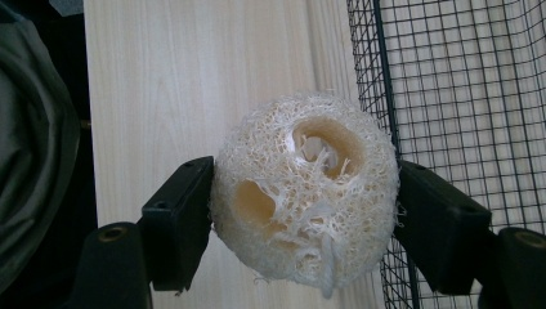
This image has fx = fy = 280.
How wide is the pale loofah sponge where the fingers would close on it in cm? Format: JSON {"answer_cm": 5.7}
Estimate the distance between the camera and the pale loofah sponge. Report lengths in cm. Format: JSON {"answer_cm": 7.9}
